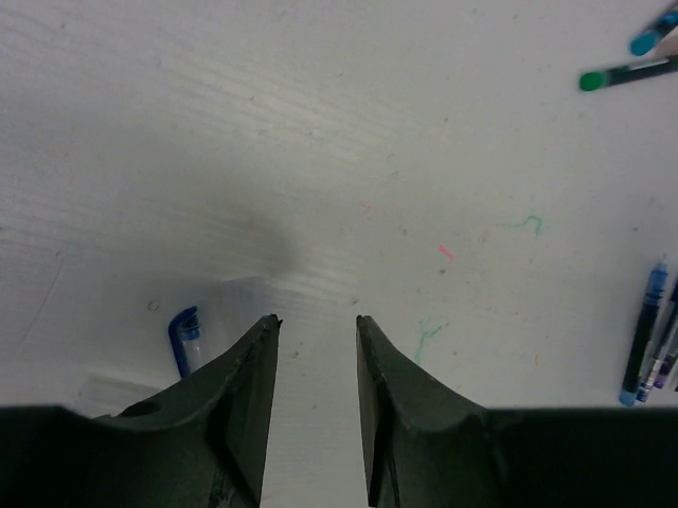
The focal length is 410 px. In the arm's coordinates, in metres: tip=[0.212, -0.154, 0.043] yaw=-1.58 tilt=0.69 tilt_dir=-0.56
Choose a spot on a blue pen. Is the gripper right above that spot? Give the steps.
Blue pen: at (658, 277)
Going straight down, the gripper lands at: (293, 293)
Offset right in the picture ~ 0.269 m
Offset up in the picture ~ -0.026 m, ignoring height (the point only appears above the landing spot because of the viewpoint)
Picture right, in the arm's axes = (cos(yaw), sin(yaw)) = (cos(-1.58), sin(-1.58)) = (-0.009, -1.000)
Picture up, in the arm's axes = (-sin(yaw), cos(yaw)) = (1.000, -0.009)
Move = offset right * picture right + offset up * picture up = 0.269 * (-0.009, -1.000) + (-0.026) * (1.000, -0.009) = (-0.028, -0.269) m
Target = tip + move = (0.212, -0.154) + (-0.028, -0.269) = (0.184, -0.423) m
Length of the move = sqrt((-0.028)**2 + (-0.269)**2) = 0.270 m
Lined up (within 0.02 m)? 0.270 >= 0.02, so no
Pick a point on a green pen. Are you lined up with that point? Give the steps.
Green pen: at (596, 79)
Going straight down, the gripper lands at: (293, 293)
Offset right in the picture ~ 0.162 m
Offset up in the picture ~ 0.097 m
Picture right, in the arm's axes = (cos(yaw), sin(yaw)) = (cos(-1.58), sin(-1.58)) = (-0.009, -1.000)
Picture up, in the arm's axes = (-sin(yaw), cos(yaw)) = (1.000, -0.009)
Move = offset right * picture right + offset up * picture up = 0.162 * (-0.009, -1.000) + 0.097 * (1.000, -0.009) = (0.096, -0.163) m
Target = tip + move = (0.212, -0.154) + (0.096, -0.163) = (0.308, -0.317) m
Length of the move = sqrt(0.096**2 + (-0.163)**2) = 0.189 m
Lined up (within 0.02 m)? 0.189 >= 0.02, so no
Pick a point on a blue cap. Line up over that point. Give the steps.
Blue cap: at (627, 397)
Going straight down, the gripper lands at: (293, 293)
Offset right in the picture ~ 0.269 m
Offset up in the picture ~ -0.125 m
Picture right, in the arm's axes = (cos(yaw), sin(yaw)) = (cos(-1.58), sin(-1.58)) = (-0.009, -1.000)
Picture up, in the arm's axes = (-sin(yaw), cos(yaw)) = (1.000, -0.009)
Move = offset right * picture right + offset up * picture up = 0.269 * (-0.009, -1.000) + (-0.125) * (1.000, -0.009) = (-0.127, -0.268) m
Target = tip + move = (0.212, -0.154) + (-0.127, -0.268) = (0.085, -0.422) m
Length of the move = sqrt((-0.127)**2 + (-0.268)**2) = 0.297 m
Already lined up (within 0.02 m)? 0.297 >= 0.02, so no
